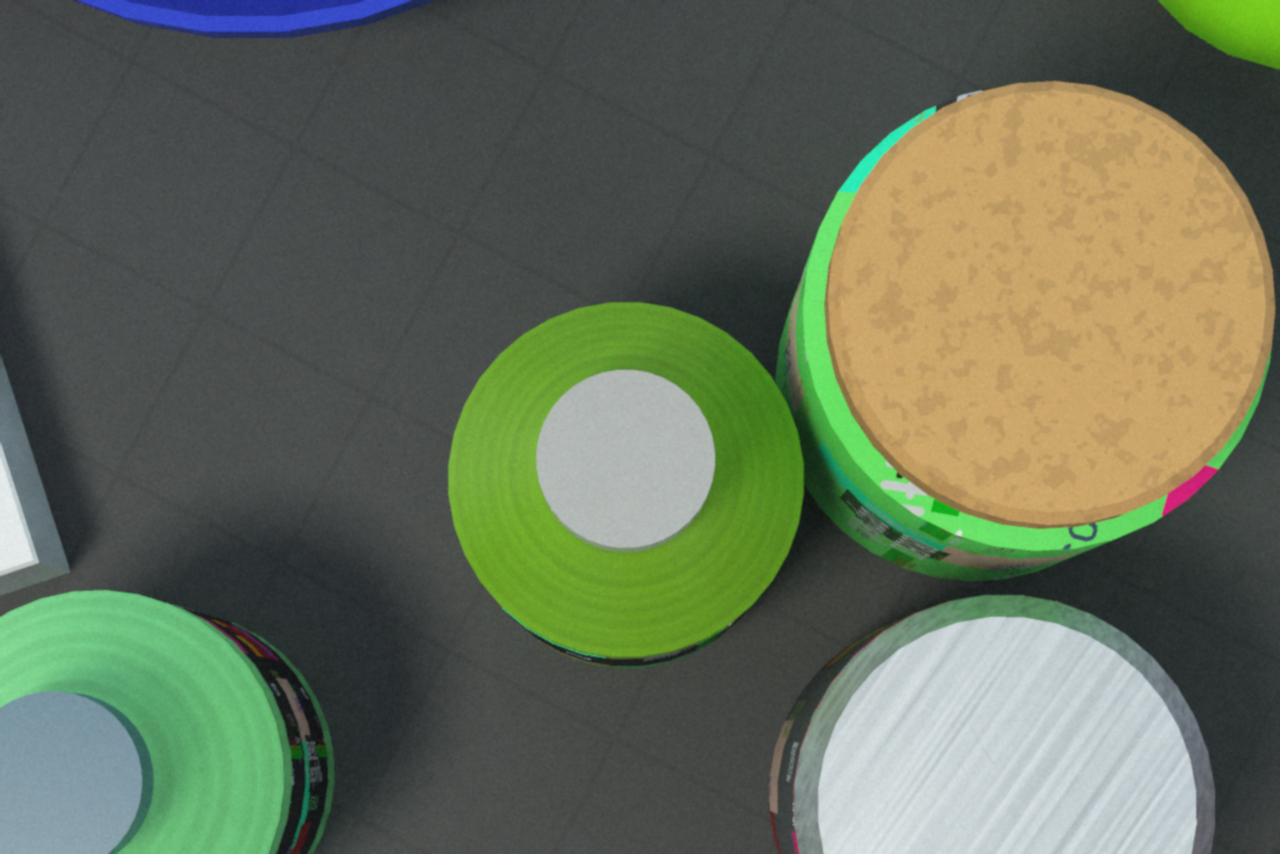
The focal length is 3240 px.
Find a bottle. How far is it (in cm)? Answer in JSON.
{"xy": [626, 483], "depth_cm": 54.2}
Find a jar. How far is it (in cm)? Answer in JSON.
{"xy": [1025, 331], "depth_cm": 54.6}
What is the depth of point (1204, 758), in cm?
56.7
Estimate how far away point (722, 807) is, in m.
0.672
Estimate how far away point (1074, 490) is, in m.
0.544
